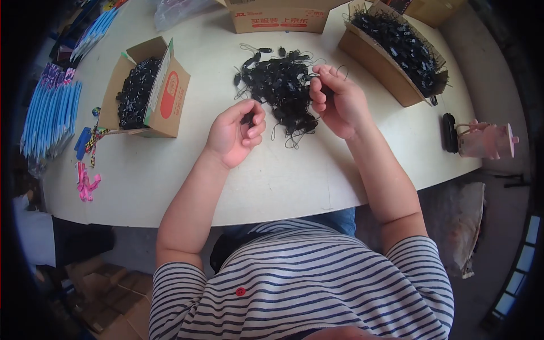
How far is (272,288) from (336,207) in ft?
0.621

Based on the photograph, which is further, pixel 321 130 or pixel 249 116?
pixel 321 130

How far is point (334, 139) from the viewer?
31.2 centimetres

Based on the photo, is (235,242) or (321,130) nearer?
(321,130)

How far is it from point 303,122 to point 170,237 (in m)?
0.311

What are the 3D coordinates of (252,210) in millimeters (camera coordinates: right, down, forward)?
(-50, 71, 311)

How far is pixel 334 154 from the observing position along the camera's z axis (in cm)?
31.3

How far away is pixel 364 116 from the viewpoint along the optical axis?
0.210 metres

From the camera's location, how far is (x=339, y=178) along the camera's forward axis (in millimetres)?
314

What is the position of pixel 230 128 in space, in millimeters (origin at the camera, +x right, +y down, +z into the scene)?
(-67, -60, 231)

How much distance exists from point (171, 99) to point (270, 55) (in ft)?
0.712

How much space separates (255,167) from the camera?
0.314 meters

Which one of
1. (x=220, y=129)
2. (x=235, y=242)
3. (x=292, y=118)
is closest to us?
(x=220, y=129)

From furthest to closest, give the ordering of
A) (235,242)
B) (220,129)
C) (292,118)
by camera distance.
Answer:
(235,242)
(292,118)
(220,129)

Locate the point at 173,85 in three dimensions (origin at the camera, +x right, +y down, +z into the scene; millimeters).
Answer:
(-196, -160, 251)

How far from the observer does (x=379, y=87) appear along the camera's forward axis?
1.002 ft

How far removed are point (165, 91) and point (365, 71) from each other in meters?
0.399

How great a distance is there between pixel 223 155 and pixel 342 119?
17.6 centimetres

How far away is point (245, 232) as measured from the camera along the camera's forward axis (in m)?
0.424

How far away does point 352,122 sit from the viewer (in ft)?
0.716

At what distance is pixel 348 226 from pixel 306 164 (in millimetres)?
272

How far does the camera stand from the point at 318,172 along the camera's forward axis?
315 millimetres

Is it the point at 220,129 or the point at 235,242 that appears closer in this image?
the point at 220,129
